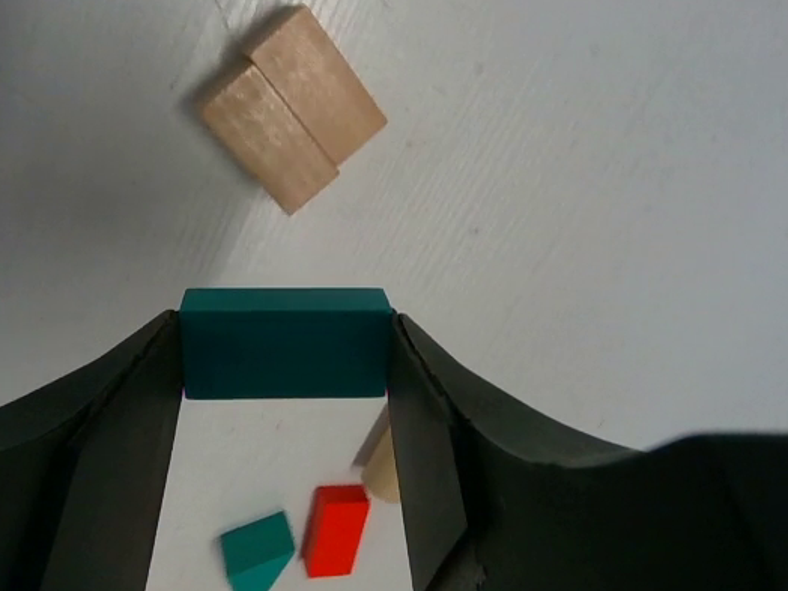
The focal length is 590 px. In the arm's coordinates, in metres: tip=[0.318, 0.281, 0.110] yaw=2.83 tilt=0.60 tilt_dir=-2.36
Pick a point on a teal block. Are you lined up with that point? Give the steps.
Teal block: at (286, 342)
Spot straight below the gripper: (286, 325)
Offset right in the picture ≈ -0.003 m
Offset up in the picture ≈ 0.002 m
Picture right, in the arm's axes = (cos(yaw), sin(yaw)) = (cos(2.83), sin(2.83)) = (-0.952, 0.307)
Picture up, in the arm's axes = (-sin(yaw), cos(yaw)) = (-0.307, -0.952)
Move = offset right × picture right + offset up × picture up = -0.003 × (-0.952, 0.307) + 0.002 × (-0.307, -0.952) = (0.002, -0.003) m
Target = tip + move = (0.318, 0.281) + (0.002, -0.003) = (0.320, 0.278) m
Distance to move = √(0.002² + (-0.003)²) = 0.004 m
Lined up (within 0.02 m)? 0.004 < 0.02, so yes
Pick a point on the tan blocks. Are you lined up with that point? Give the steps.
Tan blocks: at (292, 107)
Spot straight below the gripper: (286, 325)
Offset right in the picture ≈ 0.021 m
Offset up in the picture ≈ 0.046 m
Picture right, in the arm's axes = (cos(yaw), sin(yaw)) = (cos(2.83), sin(2.83)) = (-0.952, 0.307)
Picture up, in the arm's axes = (-sin(yaw), cos(yaw)) = (-0.307, -0.952)
Move = offset right × picture right + offset up × picture up = 0.021 × (-0.952, 0.307) + 0.046 × (-0.307, -0.952) = (-0.034, -0.037) m
Target = tip + move = (0.318, 0.281) + (-0.034, -0.037) = (0.284, 0.244) m
Distance to move = √((-0.034)² + (-0.037)²) = 0.050 m
Lined up (within 0.02 m)? 0.050 ≥ 0.02, so no
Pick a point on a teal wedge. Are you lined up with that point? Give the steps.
Teal wedge: at (256, 552)
Spot straight below the gripper: (286, 325)
Offset right in the picture ≈ 0.007 m, ignoring height (the point only appears left of the landing spot because of the viewpoint)
Offset up in the picture ≈ -0.165 m
Picture right, in the arm's axes = (cos(yaw), sin(yaw)) = (cos(2.83), sin(2.83)) = (-0.952, 0.307)
Picture up, in the arm's axes = (-sin(yaw), cos(yaw)) = (-0.307, -0.952)
Move = offset right × picture right + offset up × picture up = 0.007 × (-0.952, 0.307) + (-0.165) × (-0.307, -0.952) = (0.044, 0.159) m
Target = tip + move = (0.318, 0.281) + (0.044, 0.159) = (0.362, 0.440) m
Distance to move = √(0.044² + 0.159²) = 0.165 m
Lined up (within 0.02 m)? 0.165 ≥ 0.02, so no
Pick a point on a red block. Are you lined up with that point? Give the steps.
Red block: at (336, 531)
Spot straight below the gripper: (286, 325)
Offset right in the picture ≈ 0.049 m
Offset up in the picture ≈ -0.165 m
Picture right, in the arm's axes = (cos(yaw), sin(yaw)) = (cos(2.83), sin(2.83)) = (-0.952, 0.307)
Picture up, in the arm's axes = (-sin(yaw), cos(yaw)) = (-0.307, -0.952)
Move = offset right × picture right + offset up × picture up = 0.049 × (-0.952, 0.307) + (-0.165) × (-0.307, -0.952) = (0.004, 0.172) m
Target = tip + move = (0.318, 0.281) + (0.004, 0.172) = (0.322, 0.453) m
Distance to move = √(0.004² + 0.172²) = 0.172 m
Lined up (within 0.02 m)? 0.172 ≥ 0.02, so no
